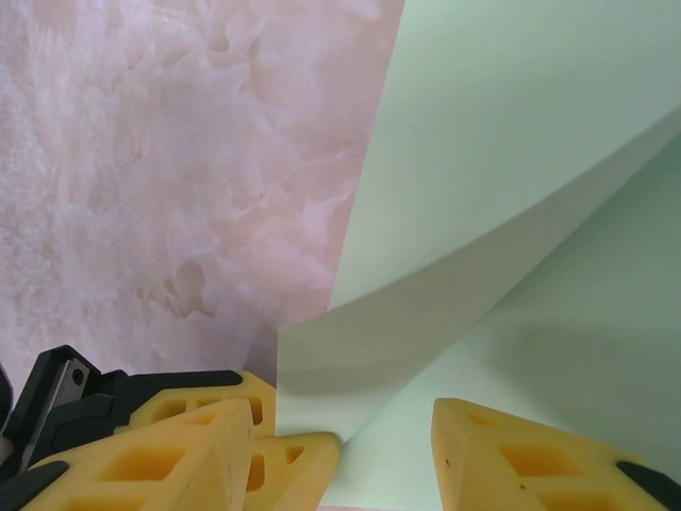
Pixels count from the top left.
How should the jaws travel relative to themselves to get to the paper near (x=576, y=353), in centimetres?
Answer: The paper near (x=576, y=353) is 5.1 centimetres to the right, 1.4 centimetres up and 0.5 centimetres forward.
